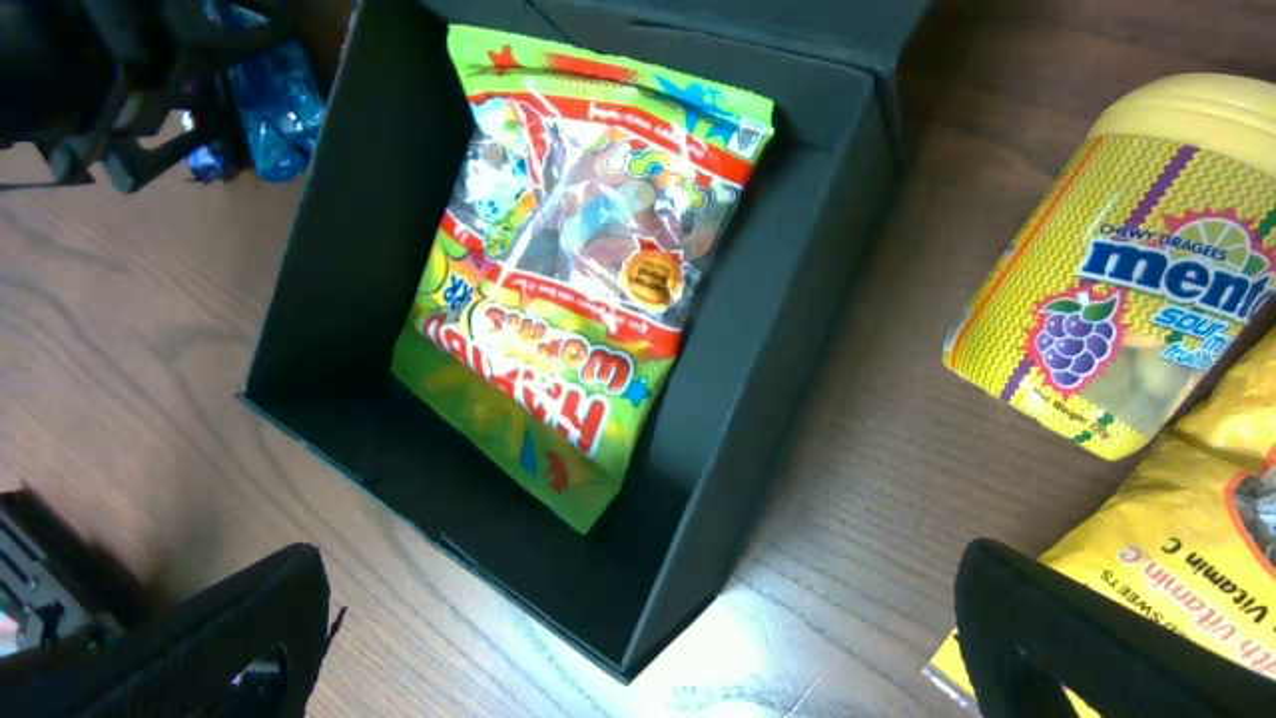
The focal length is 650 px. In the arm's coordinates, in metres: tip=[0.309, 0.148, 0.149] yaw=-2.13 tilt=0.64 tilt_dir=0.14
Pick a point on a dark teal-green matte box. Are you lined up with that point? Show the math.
Dark teal-green matte box: pixel (619, 585)
Going straight down, the gripper lands at: (822, 469)
Gap right in the picture ≈ -0.065 m
Gap up in the picture ≈ -0.041 m
Picture right, in the arm's axes = (cos(yaw), sin(yaw)) = (cos(-2.13), sin(-2.13)) = (-0.531, -0.848)
Picture up, in the arm's axes = (-sin(yaw), cos(yaw)) = (0.848, -0.531)
Move = gap right × picture right + gap up × picture up = -0.065 × (-0.531, -0.848) + (-0.041) × (0.848, -0.531) = (0.000, 0.077) m
New position = tip + move = (0.309, 0.148) + (0.000, 0.077) = (0.309, 0.225) m
Distance to move = √(0.000² + 0.077²) = 0.077 m
Lined up (within 0.02 m)? 0.077 ≥ 0.02, so no
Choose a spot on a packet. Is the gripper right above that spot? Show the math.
Packet: pixel (619, 142)
Going straight down, the gripper lands at: (822, 469)
Gap right in the picture ≈ -0.065 m
Gap up in the picture ≈ 0.120 m
Picture right, in the arm's axes = (cos(yaw), sin(yaw)) = (cos(-2.13), sin(-2.13)) = (-0.531, -0.848)
Picture up, in the arm's axes = (-sin(yaw), cos(yaw)) = (0.848, -0.531)
Move = gap right × picture right + gap up × picture up = -0.065 × (-0.531, -0.848) + 0.120 × (0.848, -0.531) = (0.136, -0.009) m
New position = tip + move = (0.309, 0.148) + (0.136, -0.009) = (0.445, 0.139) m
Distance to move = √(0.136² + (-0.009)²) = 0.136 m
Lined up (within 0.02 m)? 0.136 ≥ 0.02, so no
